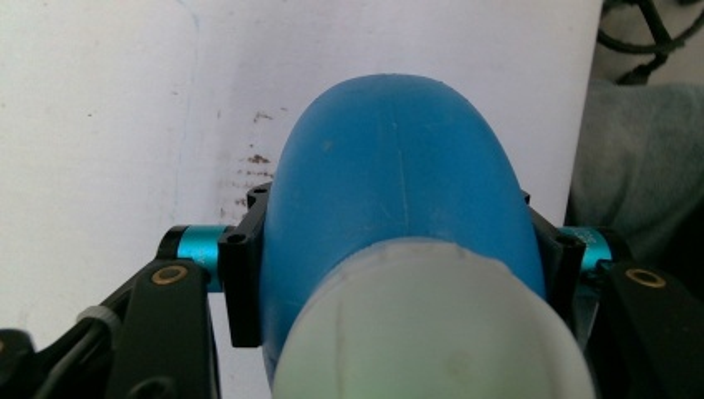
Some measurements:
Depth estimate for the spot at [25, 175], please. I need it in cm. 28.8
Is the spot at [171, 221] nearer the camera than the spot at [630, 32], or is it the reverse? spot at [171, 221]
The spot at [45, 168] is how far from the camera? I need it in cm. 28.7
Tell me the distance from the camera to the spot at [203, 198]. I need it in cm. 28.3
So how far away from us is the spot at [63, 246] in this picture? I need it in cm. 28.8
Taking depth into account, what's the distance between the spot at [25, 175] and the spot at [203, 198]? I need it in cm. 14.7
